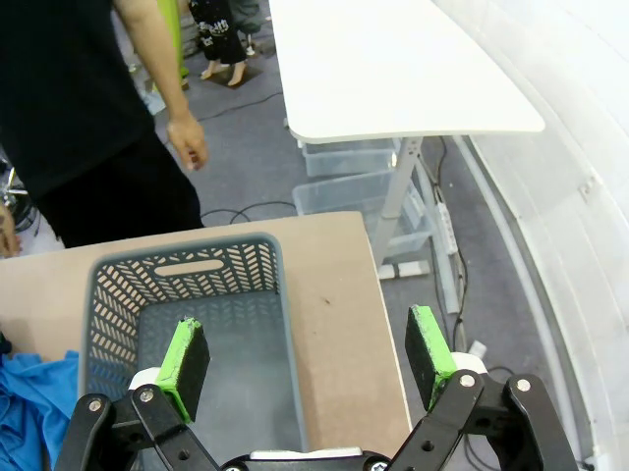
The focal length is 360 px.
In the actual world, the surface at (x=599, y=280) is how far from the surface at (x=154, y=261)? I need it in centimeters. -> Approx. 139.4 cm.
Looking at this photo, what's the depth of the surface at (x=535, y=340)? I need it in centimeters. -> Approx. 132.2 cm.
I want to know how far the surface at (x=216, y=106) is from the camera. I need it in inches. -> Approx. 81.2 in.
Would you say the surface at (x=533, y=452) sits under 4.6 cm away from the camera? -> No.
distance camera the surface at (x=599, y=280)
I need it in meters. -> Approx. 1.020 m.
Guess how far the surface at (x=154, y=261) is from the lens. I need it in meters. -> Approx. 0.379 m.
